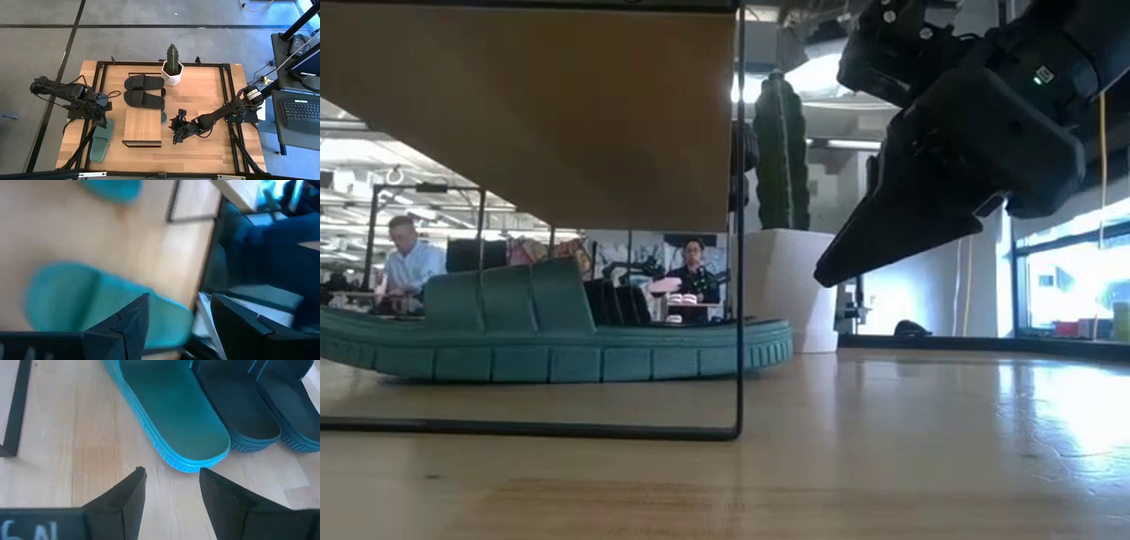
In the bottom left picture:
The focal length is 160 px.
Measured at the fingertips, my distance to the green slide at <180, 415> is 88 millimetres.
